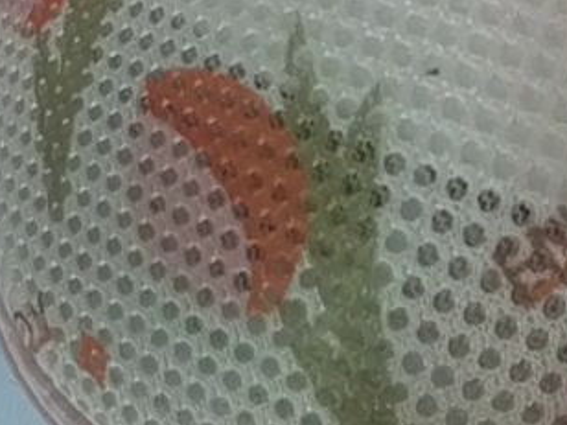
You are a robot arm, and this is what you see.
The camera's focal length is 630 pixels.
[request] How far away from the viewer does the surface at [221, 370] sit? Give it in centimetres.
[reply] 7.2 cm
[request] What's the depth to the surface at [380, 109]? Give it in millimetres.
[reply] 69 mm
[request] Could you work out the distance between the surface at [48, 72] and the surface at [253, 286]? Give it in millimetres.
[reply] 45 mm
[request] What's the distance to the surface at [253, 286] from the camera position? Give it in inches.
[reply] 2.8 in
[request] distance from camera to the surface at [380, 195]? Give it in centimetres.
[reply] 6.8 cm
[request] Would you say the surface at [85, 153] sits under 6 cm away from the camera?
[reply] no
